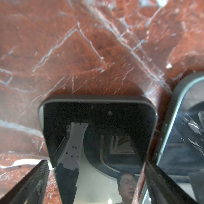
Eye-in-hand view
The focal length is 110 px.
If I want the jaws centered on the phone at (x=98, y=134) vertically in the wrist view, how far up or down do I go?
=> Up by 34 millimetres.
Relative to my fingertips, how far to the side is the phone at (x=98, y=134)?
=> Right by 2 millimetres.
